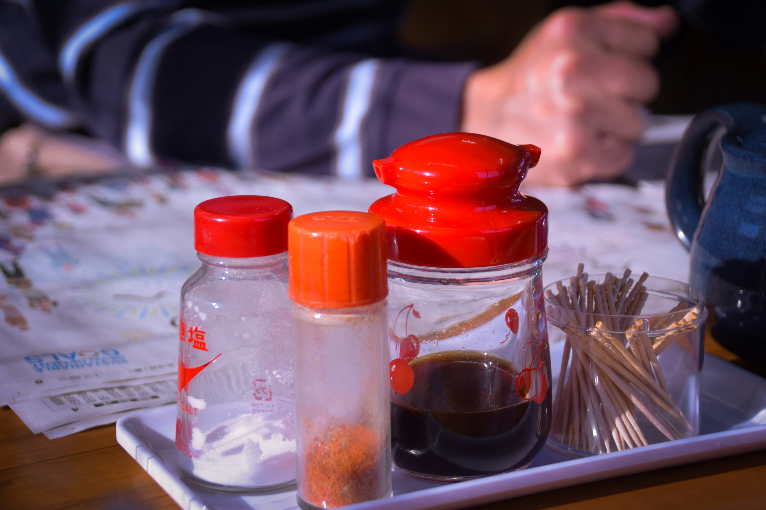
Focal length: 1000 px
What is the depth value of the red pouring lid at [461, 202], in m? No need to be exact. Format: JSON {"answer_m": 0.35}
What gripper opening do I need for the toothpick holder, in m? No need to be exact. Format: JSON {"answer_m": 0.06}
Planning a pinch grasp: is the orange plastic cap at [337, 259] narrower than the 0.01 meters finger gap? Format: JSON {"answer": false}
